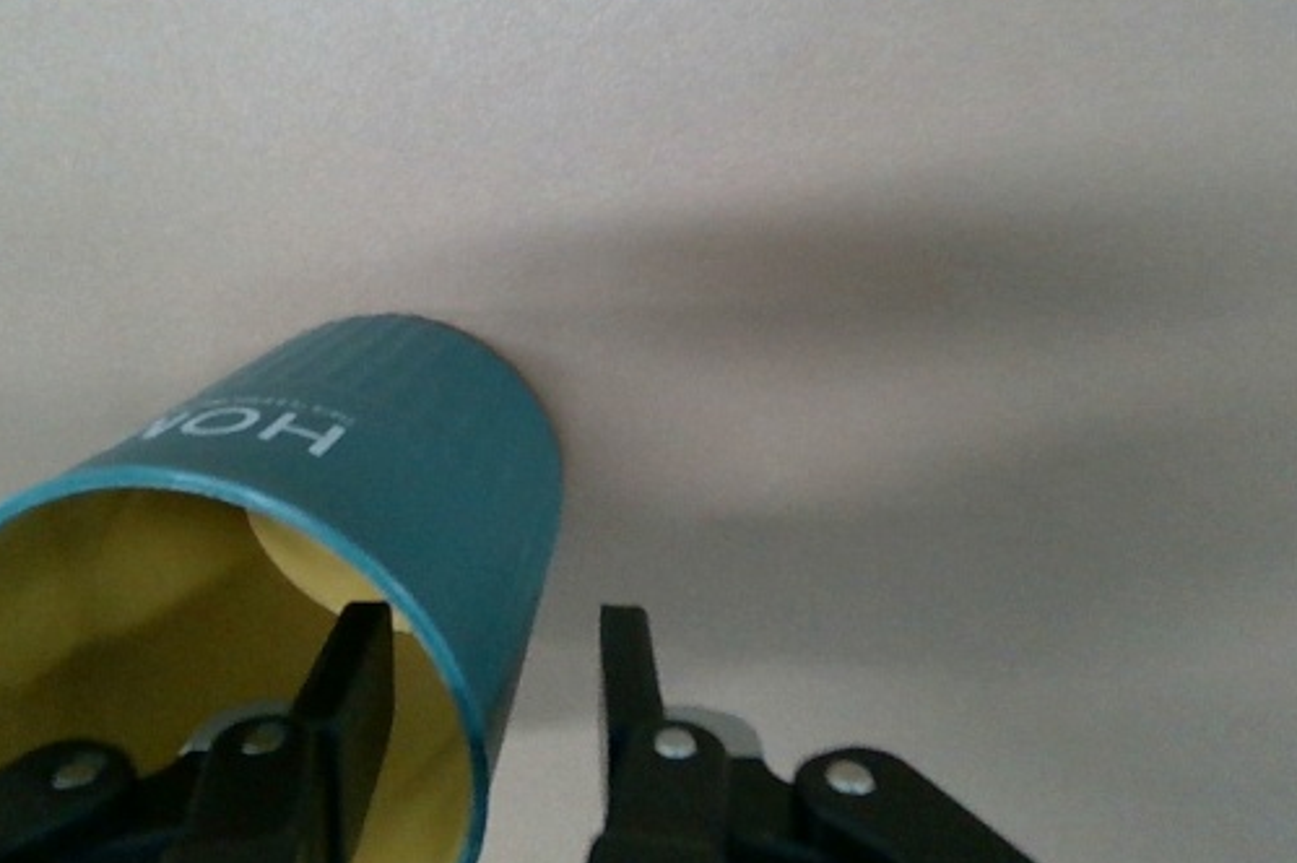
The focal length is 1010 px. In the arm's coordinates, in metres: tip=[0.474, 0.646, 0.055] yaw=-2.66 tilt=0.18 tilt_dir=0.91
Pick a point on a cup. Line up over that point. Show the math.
Cup: at (287, 580)
Where the gripper would land: (499, 663)
Error right in the image ~ -0.061 m
Error up in the image ~ -0.015 m, ignoring height (the point only appears above the landing spot because of the viewpoint)
Image right, in the arm's axes = (cos(yaw), sin(yaw)) = (cos(-2.66), sin(-2.66)) = (-0.886, -0.463)
Image up, in the arm's axes = (-sin(yaw), cos(yaw)) = (0.463, -0.886)
Move = error right * image right + error up * image up = -0.061 * (-0.886, -0.463) + (-0.015) * (0.463, -0.886) = (0.047, 0.042) m
Target = tip + move = (0.474, 0.646) + (0.047, 0.042) = (0.521, 0.688) m
Length of the move = sqrt(0.047**2 + 0.042**2) = 0.063 m
Lined up already (within 0.02 m)? 0.063 >= 0.02, so no
